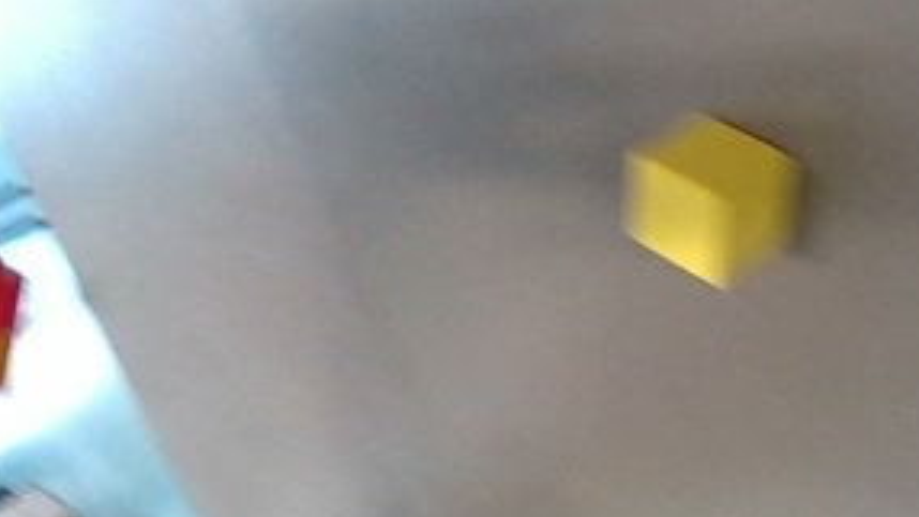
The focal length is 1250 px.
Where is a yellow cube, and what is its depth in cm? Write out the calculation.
Pixel: (714, 194)
Endpoints: (627, 157), (788, 238)
Span in pixels = √((788 - 627)² + (238 - 157)²) = 180 px
Real span ≈ 8.3 cm
Distance = focal length × real span / span in pixels = 1250 × 8.3 / 180 = 57.6 cm
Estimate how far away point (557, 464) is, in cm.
84.2
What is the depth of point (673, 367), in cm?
69.2
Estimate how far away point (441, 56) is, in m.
0.722
